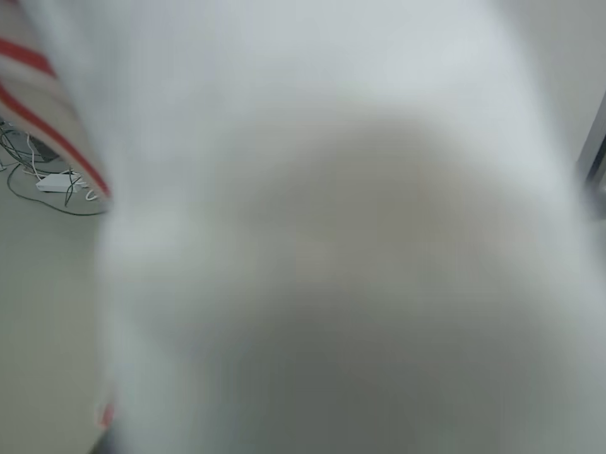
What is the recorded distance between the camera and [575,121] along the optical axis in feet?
1.60

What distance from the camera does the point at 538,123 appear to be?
1.686 ft

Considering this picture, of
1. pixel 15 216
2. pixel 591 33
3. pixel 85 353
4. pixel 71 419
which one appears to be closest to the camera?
pixel 591 33

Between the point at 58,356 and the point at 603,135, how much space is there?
1195 millimetres

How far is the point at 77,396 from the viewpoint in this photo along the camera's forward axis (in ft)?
2.08

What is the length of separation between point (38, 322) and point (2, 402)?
0.20 metres

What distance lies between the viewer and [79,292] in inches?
33.98

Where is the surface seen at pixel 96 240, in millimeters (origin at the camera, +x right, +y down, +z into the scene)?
(-654, 43, 1032)

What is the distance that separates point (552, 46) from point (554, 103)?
9.7cm

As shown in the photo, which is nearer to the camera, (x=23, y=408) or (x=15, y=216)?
(x=23, y=408)

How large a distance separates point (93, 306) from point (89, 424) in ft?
1.02

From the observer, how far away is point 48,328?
784 millimetres

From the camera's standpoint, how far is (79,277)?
91.0 cm

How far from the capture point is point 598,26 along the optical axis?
0.40 metres

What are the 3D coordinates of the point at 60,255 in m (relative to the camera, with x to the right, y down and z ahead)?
(-0.745, 0.087, 1.003)

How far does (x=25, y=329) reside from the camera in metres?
0.79

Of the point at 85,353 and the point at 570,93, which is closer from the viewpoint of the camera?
the point at 570,93

